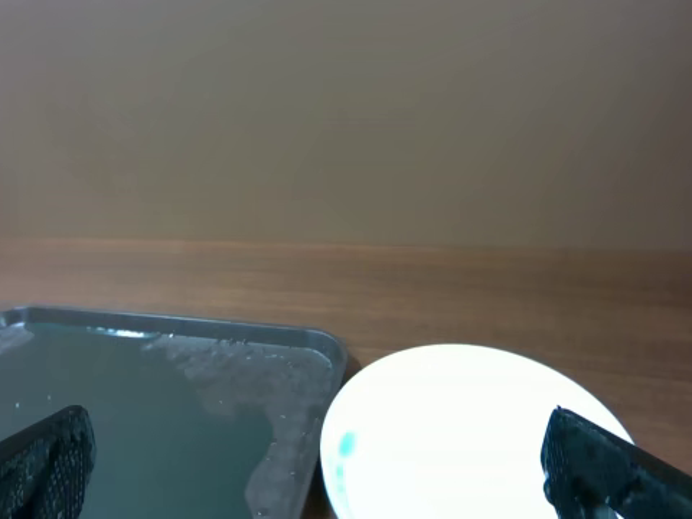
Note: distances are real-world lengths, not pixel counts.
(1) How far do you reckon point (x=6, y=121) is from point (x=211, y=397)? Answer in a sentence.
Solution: Measured in 3D, the distance from point (x=6, y=121) to point (x=211, y=397) is 56.2cm.
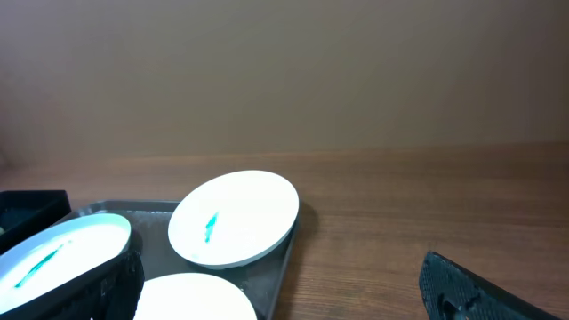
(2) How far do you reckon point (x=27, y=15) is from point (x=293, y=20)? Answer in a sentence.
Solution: Measured in 3D, the distance from point (x=27, y=15) to point (x=293, y=20) is 58.7cm.
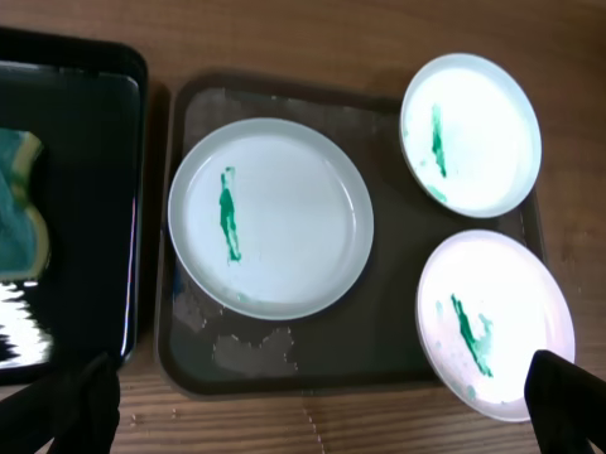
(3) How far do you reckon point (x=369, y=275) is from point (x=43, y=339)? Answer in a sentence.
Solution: Measured in 3D, the distance from point (x=369, y=275) to point (x=43, y=339) is 27.5cm.
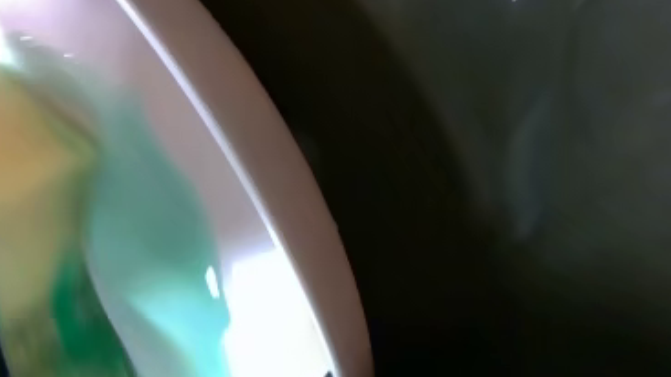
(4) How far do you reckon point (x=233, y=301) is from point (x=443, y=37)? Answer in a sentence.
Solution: Measured in 3D, the distance from point (x=233, y=301) to point (x=443, y=37) is 6.6cm.
